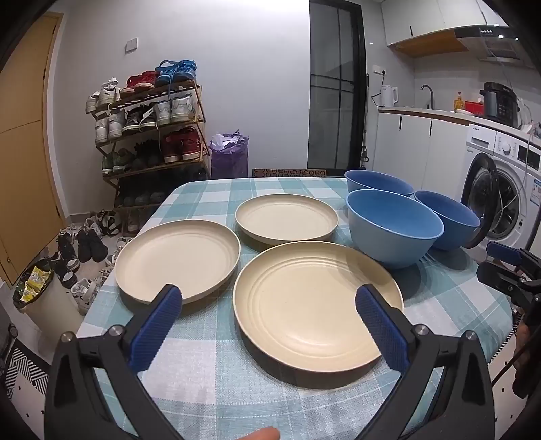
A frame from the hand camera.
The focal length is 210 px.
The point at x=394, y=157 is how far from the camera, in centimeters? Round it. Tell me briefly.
The depth of the point at x=394, y=157 is 160 cm.

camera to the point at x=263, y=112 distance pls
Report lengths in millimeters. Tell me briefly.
From where the picture was taken, the point at x=263, y=112 is about 1125 mm away.

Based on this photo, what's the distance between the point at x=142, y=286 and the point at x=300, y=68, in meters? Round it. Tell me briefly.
The point at x=142, y=286 and the point at x=300, y=68 sit about 1.34 m from each other.

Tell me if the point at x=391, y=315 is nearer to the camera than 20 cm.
Yes.

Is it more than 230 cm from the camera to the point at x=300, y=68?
No.

